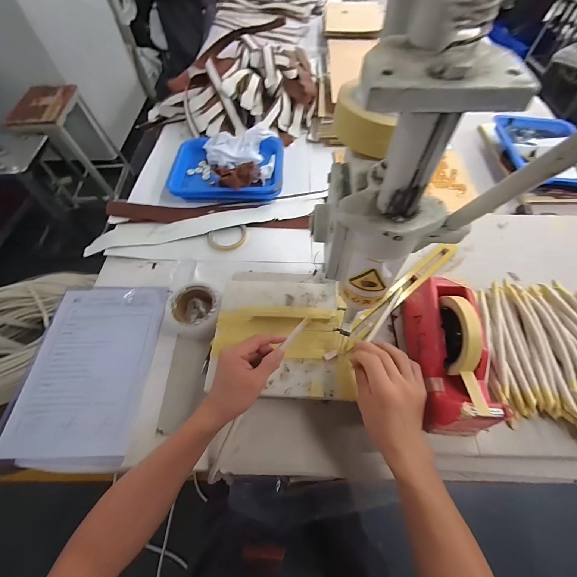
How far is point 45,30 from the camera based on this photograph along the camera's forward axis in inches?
45.91

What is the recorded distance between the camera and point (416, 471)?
321 millimetres

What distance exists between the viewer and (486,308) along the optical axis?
43.9 cm

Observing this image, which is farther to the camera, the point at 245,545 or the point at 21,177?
the point at 21,177

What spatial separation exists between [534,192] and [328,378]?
69.1cm

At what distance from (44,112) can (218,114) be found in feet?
2.96

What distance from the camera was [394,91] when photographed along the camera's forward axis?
0.15 meters

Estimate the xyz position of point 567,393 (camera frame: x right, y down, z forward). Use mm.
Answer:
(365, 137, 360)

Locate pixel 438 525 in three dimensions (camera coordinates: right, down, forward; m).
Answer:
(0.167, 0.264, 0.306)

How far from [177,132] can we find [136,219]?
13.16 inches

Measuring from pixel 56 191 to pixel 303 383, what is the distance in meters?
1.76

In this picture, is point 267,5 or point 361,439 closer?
point 361,439

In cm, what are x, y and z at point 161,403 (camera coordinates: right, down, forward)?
(-21.1, 19.1, 45.7)

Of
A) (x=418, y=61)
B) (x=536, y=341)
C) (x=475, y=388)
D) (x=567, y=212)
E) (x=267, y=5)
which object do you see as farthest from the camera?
(x=267, y=5)

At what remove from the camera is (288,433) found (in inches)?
17.43

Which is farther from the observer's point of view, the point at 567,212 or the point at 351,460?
the point at 567,212

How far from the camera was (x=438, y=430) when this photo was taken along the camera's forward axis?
369mm

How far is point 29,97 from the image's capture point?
1159 mm

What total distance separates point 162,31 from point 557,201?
1.44m

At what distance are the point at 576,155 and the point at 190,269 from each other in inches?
22.26

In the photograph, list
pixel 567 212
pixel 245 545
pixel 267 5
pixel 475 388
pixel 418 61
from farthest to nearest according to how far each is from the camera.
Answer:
pixel 267 5 → pixel 567 212 → pixel 245 545 → pixel 475 388 → pixel 418 61

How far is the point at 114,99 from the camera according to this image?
5.053ft

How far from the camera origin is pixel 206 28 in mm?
1110
